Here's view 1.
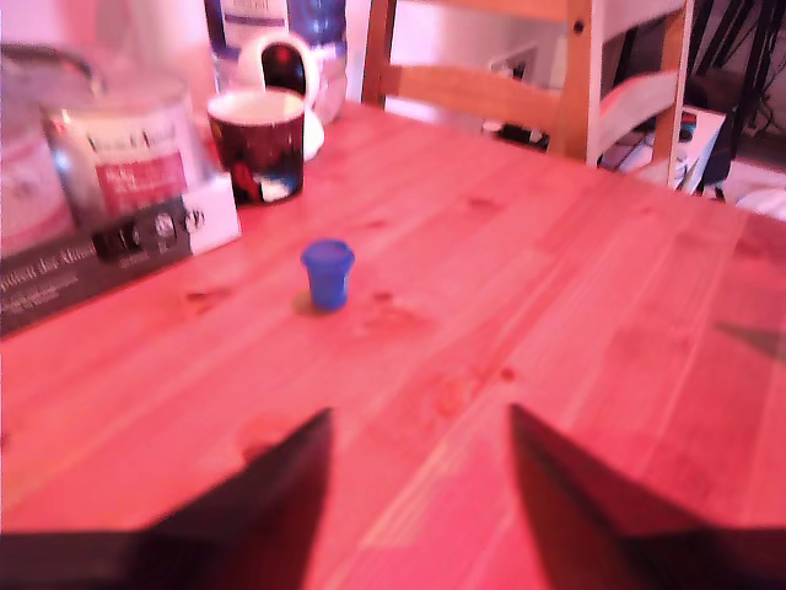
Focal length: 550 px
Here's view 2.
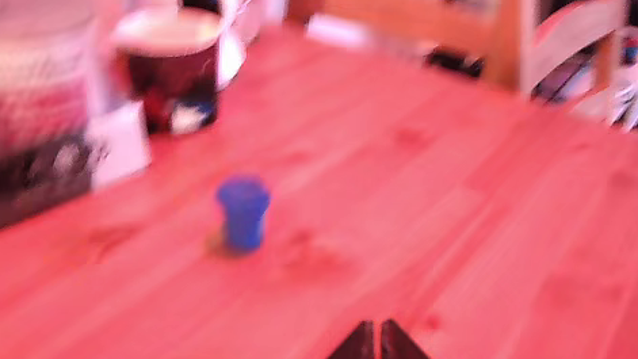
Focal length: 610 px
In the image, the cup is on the left.
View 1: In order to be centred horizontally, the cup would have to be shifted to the right.
